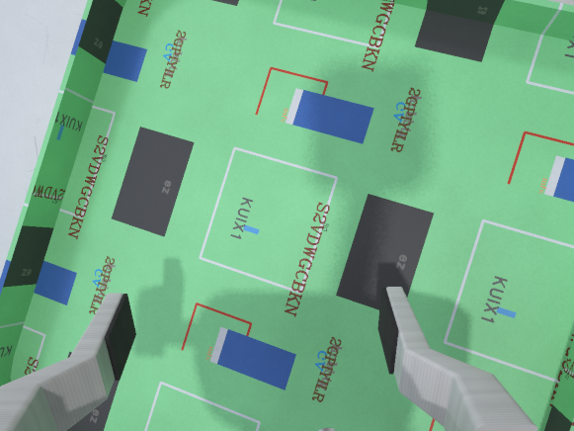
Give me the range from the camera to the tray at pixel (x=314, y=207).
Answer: roughly 189 mm
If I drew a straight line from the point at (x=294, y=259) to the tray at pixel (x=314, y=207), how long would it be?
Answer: roughly 21 mm
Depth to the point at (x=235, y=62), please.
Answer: roughly 199 mm
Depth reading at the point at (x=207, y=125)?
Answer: roughly 200 mm
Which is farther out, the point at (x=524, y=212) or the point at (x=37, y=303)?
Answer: the point at (x=37, y=303)
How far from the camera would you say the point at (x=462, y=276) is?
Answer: roughly 177 mm
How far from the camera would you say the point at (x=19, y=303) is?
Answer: roughly 203 mm
